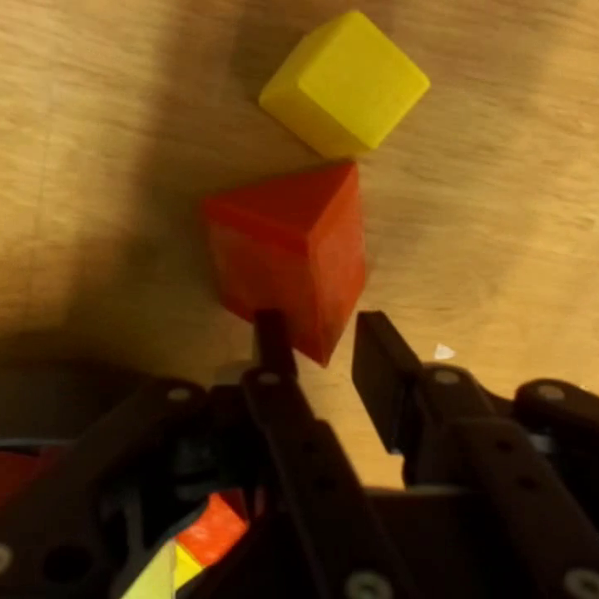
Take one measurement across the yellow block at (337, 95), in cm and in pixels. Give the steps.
Physical size ≈ 3.4 cm
Edges: (300, 138), (387, 38)
Apparent size = √((387 − 300)² + (138 − 38)²) = 133 px
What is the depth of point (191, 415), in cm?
11.3
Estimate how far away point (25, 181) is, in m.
0.169
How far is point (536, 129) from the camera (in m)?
0.177
